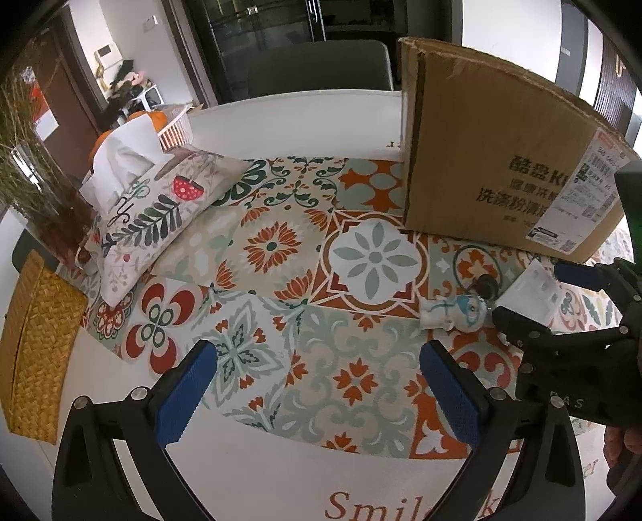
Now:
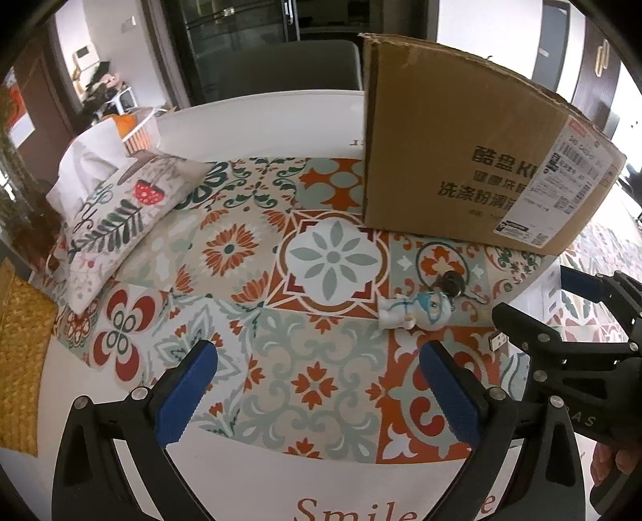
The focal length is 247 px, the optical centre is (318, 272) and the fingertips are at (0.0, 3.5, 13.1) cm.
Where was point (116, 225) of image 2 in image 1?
[154, 219]
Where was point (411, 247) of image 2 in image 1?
[449, 250]
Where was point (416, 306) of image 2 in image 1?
[456, 308]
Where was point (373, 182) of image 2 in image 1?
[415, 186]
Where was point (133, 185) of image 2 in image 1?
[171, 180]
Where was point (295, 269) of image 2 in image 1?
[339, 268]
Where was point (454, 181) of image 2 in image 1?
[491, 188]
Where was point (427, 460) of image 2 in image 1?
[456, 456]
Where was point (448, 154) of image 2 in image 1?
[487, 163]
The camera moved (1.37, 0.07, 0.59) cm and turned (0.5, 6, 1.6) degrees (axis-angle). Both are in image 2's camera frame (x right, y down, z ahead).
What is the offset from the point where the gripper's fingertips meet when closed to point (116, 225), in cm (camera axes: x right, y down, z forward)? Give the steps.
Same point in image 1: (154, 219)
Lens distortion: too large to triangulate
Depth by eye ≈ 18.6 cm
Right of the camera ≈ -20.6 cm
Down from the camera ≈ -4.9 cm
From the fingertips = (right, down, depth) - fingertips = (-20.6, -4.9, 18.6) - (0.0, 3.5, 13.1) = (-20.6, -8.4, 5.5) cm
Between the fingers? no
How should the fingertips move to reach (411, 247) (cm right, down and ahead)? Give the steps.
Same point in image 1: (449, 250)
Lens distortion: too large to triangulate
Depth by eye ≈ 20.0 cm
Right of the camera ≈ 8.0 cm
Down from the camera ≈ -2.1 cm
From the fingertips = (right, down, depth) - fingertips = (8.0, -2.1, 20.0) - (0.0, 3.5, 13.1) = (8.0, -5.6, 6.9) cm
Between the fingers? no
